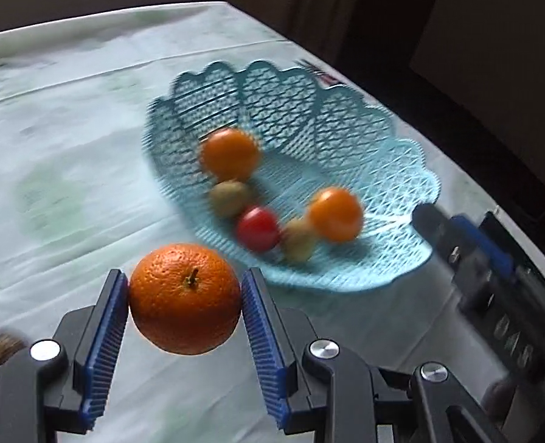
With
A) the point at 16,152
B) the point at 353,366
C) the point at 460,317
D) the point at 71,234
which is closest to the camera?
the point at 353,366

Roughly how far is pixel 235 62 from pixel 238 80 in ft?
0.412

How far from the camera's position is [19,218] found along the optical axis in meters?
0.203

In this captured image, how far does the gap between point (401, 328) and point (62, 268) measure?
0.226m

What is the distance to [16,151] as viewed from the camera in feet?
0.765

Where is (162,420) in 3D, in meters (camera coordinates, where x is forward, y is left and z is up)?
(0.165, 0.050, -0.102)

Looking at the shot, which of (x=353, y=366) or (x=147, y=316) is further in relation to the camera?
(x=147, y=316)

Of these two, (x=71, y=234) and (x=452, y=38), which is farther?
(x=452, y=38)

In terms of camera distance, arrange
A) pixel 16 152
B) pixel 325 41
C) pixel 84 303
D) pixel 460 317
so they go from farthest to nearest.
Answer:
pixel 325 41 > pixel 460 317 > pixel 16 152 > pixel 84 303

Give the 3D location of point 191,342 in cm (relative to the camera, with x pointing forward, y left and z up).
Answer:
(11.3, 2.4, -3.9)

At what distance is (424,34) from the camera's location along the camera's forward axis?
213.0cm

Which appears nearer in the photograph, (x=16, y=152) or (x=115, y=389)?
(x=115, y=389)

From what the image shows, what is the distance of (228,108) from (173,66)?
0.119 meters

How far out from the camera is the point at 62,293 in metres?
0.187

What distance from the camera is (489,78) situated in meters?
2.047

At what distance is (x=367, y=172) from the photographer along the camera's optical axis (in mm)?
312

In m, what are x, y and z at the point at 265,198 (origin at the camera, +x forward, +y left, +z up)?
(0.277, 0.005, 0.017)

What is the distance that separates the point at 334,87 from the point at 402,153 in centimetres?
8.5

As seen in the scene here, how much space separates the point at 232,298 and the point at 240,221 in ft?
0.403

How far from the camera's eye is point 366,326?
0.240 metres

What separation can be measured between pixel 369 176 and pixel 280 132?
87 millimetres

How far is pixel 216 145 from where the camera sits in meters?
0.253

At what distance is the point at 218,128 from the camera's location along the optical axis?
0.958ft
